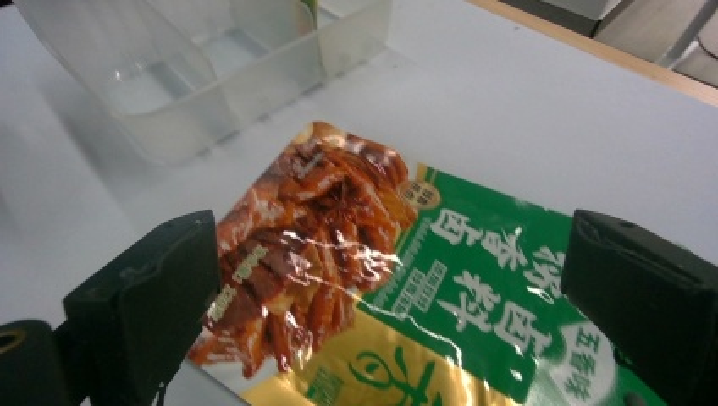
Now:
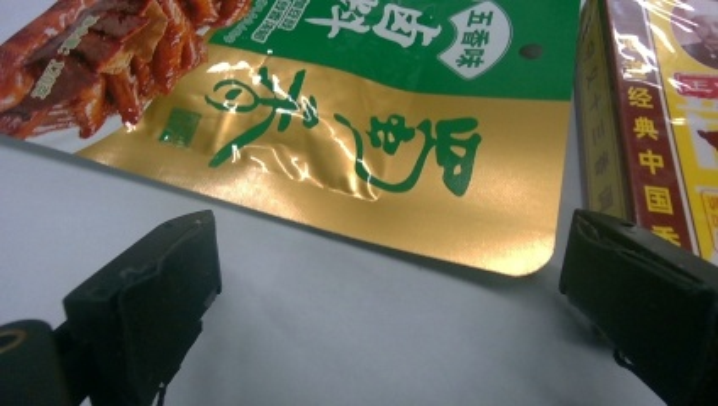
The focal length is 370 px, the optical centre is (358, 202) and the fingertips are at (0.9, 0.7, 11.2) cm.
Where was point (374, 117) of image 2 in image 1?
out of view
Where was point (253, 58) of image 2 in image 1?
[391, 334]
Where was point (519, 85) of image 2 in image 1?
out of view
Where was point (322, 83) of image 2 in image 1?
[448, 382]
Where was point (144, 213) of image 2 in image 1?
out of view
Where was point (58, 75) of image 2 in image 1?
[230, 301]
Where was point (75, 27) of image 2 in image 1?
[247, 253]
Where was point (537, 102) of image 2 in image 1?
out of view
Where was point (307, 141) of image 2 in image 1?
out of view
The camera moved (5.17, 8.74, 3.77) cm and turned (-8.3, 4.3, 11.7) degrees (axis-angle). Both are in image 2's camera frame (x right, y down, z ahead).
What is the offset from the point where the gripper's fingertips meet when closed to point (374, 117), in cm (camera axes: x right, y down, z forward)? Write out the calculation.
In image 1: out of view, so can't triangulate
Estimated depth ≈ 12.6 cm
Right of the camera = (x - centre x) * depth / focal length = (374 - 358) * 12.6 / 370 = 0.5 cm
Down from the camera = (y - centre y) * depth / focal length = (117 - 202) * 12.6 / 370 = -2.9 cm
Offset = (right, down, depth) - fingertips = (0.5, -2.9, 12.6) - (0.9, 0.7, 11.2) = (-0.4, -3.6, 1.4) cm
Between the fingers? no
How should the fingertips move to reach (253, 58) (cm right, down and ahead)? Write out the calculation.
In image 1: (391, 334)
Lens distortion: small
Without the rotation = (391, 334) rotated by (8.3, -4.3, -11.7) degrees = (382, 270)
Shift in y = 270 - 58 = 212 px
Pixels from centre = 270 - 202 = 68 px
Depth = (focal length * move down - pixels from centre * move ahead) / shift = (370 * 8.74 - 68 * 3.77) / 212 = (3233.8 - 256.36) / 212 = 2977.44 / 212 = 14.0 cm
Right of the camera = (x - centre x) * depth / focal length = (253 - 358) * 14.0 / 370 = -4.0 cm
Down from the camera = (y - centre y) * depth / focal length = (58 - 202) * 14.0 / 370 = -5.4 cm
Offset = (right, down, depth) - fingertips = (-4.0, -5.4, 14.0) - (0.9, 0.7, 11.2) = (-4.9, -6.1, 2.8) cm
Between the fingers? no
